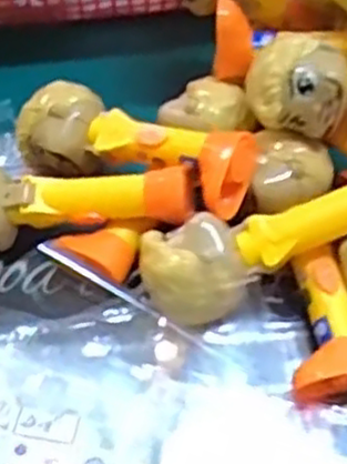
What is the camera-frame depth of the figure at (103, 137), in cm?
37.4
